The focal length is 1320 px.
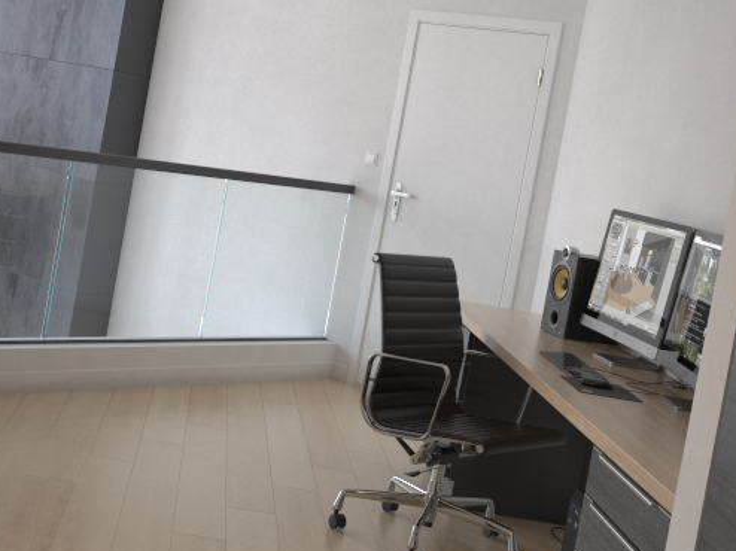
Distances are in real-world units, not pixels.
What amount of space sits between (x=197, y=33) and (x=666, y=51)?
12.7 feet

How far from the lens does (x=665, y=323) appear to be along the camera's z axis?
449 centimetres

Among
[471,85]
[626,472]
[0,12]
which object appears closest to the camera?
[626,472]

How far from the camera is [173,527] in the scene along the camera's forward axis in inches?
175

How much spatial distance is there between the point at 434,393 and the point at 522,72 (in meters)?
2.46

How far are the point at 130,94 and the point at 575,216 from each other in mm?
3519

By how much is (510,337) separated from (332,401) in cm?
214

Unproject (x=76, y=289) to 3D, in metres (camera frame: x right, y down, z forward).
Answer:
(-1.36, 0.07, 6.13)

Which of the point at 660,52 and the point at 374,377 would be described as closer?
the point at 374,377

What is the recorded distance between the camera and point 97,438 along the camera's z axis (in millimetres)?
5366

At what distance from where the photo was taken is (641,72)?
5577 millimetres

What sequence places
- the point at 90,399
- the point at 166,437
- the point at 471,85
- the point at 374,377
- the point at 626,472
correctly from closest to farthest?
the point at 626,472
the point at 374,377
the point at 166,437
the point at 90,399
the point at 471,85

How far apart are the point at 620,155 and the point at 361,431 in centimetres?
182

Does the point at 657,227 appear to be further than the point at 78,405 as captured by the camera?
No

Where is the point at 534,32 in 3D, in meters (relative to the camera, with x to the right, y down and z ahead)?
(0.86, -1.26, 6.81)

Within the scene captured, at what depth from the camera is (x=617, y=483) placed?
331 cm

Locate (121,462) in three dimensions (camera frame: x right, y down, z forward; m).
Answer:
(-0.95, 0.71, 5.09)

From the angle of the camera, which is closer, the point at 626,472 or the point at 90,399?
the point at 626,472

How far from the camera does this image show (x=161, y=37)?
8565 mm

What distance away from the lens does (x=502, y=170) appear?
6912 mm

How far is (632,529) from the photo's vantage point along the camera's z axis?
3160 millimetres

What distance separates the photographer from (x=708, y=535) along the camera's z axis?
2.73 meters

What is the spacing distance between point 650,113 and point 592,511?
7.74 ft
